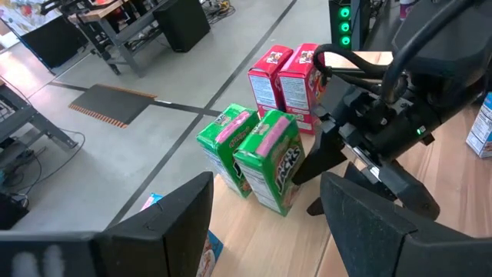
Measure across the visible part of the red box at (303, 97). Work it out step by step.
Physical size ≈ 13.1 cm
Edges: (296, 49), (309, 133)
Size in the image = √((309 - 296)² + (133 - 49)²) = 85 px
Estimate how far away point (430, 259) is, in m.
0.050
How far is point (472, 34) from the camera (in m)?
0.163
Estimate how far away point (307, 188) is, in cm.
34.9
